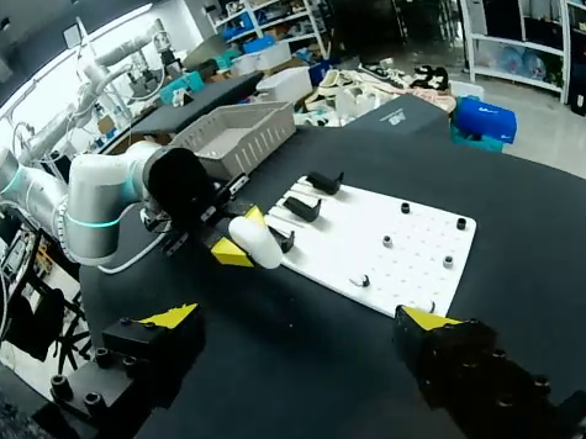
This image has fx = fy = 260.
Question: If I'm looking through this camera, how far away is the spot at (316, 332)?
Answer: 27.0 cm

Question: If I'm looking through this camera, how far away is the spot at (439, 192)?
Answer: 33.8 cm

Question: If I'm looking through this camera, how far away is the spot at (469, 75)?
Answer: 219.9 cm

Question: If I'm looking through this camera, how far away is the spot at (184, 47)?
Answer: 379.3 cm

Question: If I'm looking through this camera, how far away is the spot at (425, 138)?
Answer: 43.9 cm

